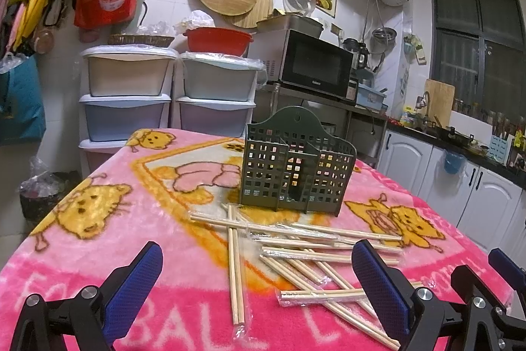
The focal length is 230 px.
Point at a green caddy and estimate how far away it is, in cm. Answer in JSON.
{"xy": [297, 172], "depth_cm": 35.5}
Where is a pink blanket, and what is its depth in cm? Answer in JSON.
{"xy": [179, 338], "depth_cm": 14.4}
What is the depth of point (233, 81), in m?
0.838
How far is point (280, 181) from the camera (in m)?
0.349
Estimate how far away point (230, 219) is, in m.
0.309
